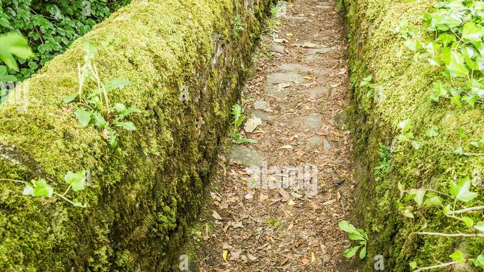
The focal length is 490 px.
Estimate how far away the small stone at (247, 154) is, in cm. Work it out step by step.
Endpoints: (229, 149), (262, 163)
Actual span ≈ 38.9 cm
Span in the image = sqrt((262 - 229)^2 + (163 - 149)^2) = 36 px
Depth = focal length * actual span / span in the image = 490 * 38.9 / 36 = 529.5 cm
